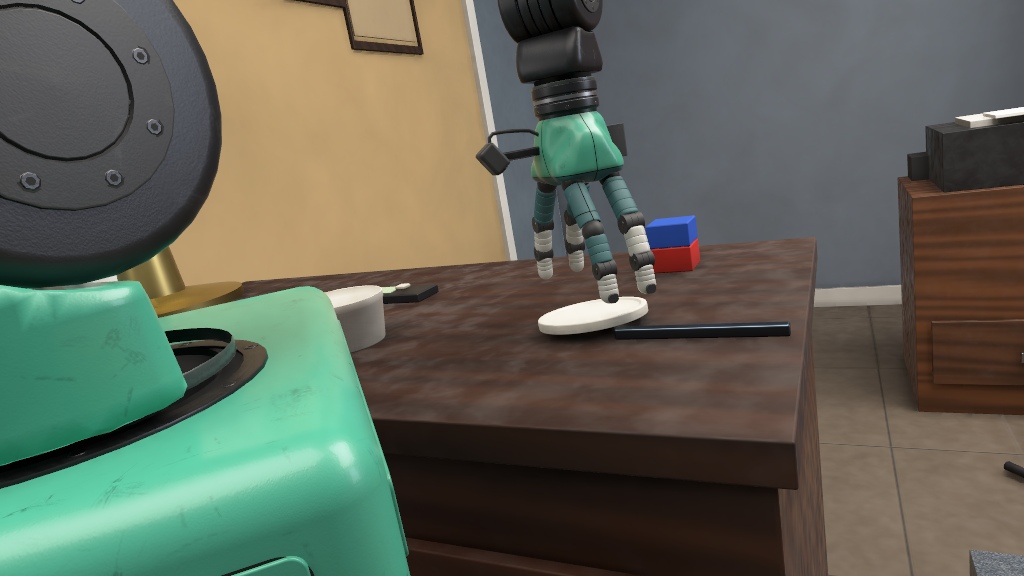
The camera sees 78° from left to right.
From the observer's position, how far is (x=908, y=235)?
2.005 m

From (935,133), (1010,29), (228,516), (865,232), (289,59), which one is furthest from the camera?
(865,232)

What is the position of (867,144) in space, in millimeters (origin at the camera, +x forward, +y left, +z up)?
(2864, -1599, 645)

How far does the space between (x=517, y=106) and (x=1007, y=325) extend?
7.208 feet

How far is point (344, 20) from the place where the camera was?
1.848 m

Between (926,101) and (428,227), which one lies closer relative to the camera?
(428,227)

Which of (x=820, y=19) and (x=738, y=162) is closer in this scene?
(x=820, y=19)

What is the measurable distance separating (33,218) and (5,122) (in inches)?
1.04

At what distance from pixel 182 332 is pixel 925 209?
6.812 feet

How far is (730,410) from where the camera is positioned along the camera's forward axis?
1.278 ft

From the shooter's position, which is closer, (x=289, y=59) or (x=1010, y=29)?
(x=289, y=59)

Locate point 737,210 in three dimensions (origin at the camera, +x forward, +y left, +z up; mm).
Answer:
(3183, -1127, 387)

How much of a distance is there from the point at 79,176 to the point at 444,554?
0.383m

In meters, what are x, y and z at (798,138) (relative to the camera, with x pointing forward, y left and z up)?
(2.978, -1.340, 0.699)

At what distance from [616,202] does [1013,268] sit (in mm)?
1813

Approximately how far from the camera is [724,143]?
10.248 feet

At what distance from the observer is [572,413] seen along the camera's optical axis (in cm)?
42.4

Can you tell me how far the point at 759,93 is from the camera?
2997mm

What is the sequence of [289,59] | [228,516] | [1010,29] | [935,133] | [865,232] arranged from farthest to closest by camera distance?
[865,232]
[1010,29]
[935,133]
[289,59]
[228,516]

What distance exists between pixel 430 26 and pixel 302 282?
142.8cm

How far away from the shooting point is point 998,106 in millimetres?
2627

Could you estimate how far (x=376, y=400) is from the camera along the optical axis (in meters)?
0.509

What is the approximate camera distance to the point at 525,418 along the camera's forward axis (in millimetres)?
428
